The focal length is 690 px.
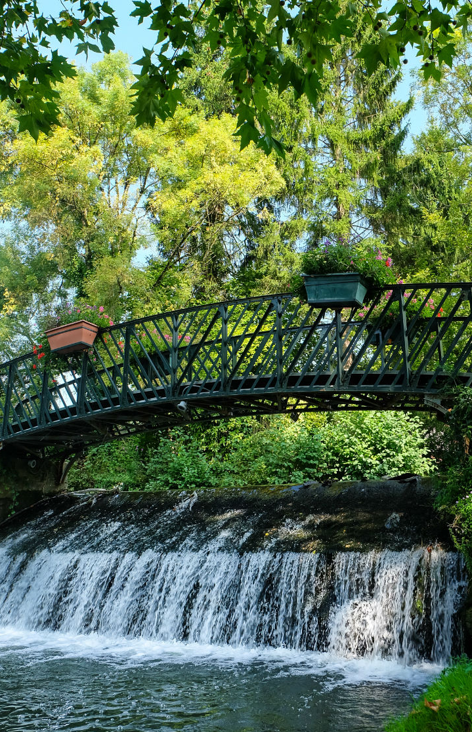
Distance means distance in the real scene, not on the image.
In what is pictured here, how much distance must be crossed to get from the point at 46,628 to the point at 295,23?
9.57 m

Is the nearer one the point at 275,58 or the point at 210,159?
the point at 275,58

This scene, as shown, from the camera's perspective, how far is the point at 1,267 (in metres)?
28.3

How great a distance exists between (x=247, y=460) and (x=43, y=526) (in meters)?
4.75

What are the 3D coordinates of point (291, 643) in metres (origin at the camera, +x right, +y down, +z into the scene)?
(0.69, 3.47, 8.62)

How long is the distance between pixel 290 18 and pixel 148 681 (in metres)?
6.39

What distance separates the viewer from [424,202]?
22.9 m

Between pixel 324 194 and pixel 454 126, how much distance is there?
4.96m

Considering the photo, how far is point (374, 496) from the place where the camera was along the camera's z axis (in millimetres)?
11180

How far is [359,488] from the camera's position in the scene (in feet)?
38.0

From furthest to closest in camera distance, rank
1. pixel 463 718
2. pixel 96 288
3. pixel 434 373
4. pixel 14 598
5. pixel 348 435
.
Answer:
pixel 96 288, pixel 348 435, pixel 14 598, pixel 434 373, pixel 463 718

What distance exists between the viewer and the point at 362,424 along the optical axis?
14.6 metres

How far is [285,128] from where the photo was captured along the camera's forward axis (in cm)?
2367

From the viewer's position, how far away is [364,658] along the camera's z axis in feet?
26.1

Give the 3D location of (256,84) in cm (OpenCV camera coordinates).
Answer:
(14, -190, 467)

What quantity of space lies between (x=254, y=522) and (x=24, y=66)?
26.9 feet

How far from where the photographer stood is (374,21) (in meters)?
4.34

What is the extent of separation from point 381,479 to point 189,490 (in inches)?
161

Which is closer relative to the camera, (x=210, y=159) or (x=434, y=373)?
(x=434, y=373)

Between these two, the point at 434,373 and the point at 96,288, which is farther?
the point at 96,288

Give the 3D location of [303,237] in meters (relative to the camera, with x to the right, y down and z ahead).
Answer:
(2.42, -4.59, 24.72)

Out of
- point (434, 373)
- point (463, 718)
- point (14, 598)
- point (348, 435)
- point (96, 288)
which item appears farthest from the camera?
point (96, 288)

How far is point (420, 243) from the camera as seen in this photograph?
22357 mm
